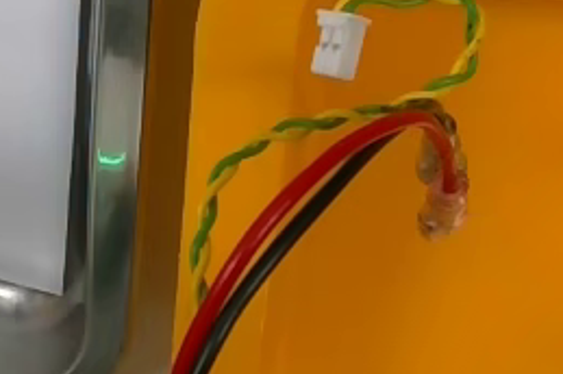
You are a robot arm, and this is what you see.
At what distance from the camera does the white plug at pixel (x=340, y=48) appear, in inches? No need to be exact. ~5 in.
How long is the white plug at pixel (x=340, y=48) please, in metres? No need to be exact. ~0.01 m.
